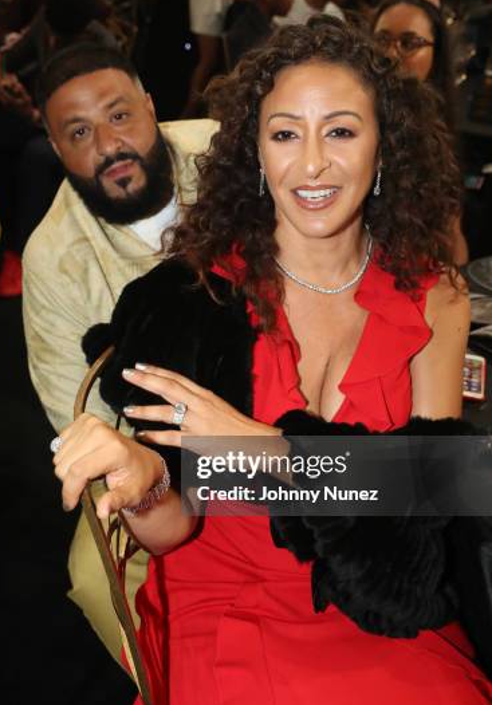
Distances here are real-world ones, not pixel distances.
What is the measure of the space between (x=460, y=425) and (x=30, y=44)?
2.77 meters

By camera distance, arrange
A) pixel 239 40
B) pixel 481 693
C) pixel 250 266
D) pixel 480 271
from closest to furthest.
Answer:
pixel 481 693, pixel 250 266, pixel 480 271, pixel 239 40

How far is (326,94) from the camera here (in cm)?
139

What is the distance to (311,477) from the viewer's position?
133 centimetres

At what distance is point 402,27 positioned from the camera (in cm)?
274

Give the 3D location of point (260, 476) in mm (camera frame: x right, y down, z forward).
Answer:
(24, 206, 1377)

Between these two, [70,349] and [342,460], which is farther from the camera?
[70,349]

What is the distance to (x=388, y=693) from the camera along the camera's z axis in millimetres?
1254

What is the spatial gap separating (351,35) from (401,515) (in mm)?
823

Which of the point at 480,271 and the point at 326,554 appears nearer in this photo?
the point at 326,554

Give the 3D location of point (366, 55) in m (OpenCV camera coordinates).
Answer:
(0.21, -0.52, 1.43)

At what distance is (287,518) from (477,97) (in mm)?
2923

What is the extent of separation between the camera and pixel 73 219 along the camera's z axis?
5.78 feet

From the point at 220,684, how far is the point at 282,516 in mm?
274

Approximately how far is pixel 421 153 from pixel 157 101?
16.4 ft

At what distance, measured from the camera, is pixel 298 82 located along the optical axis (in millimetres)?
1404

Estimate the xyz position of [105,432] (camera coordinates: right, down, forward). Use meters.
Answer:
(-0.17, 0.10, 1.02)

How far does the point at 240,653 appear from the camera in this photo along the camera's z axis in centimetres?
132

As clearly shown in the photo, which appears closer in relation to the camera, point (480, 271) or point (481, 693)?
point (481, 693)

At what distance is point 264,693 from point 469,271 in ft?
3.67

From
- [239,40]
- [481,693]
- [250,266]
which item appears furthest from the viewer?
[239,40]

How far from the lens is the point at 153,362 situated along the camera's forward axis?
1429 mm

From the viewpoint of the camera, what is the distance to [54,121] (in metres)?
1.79
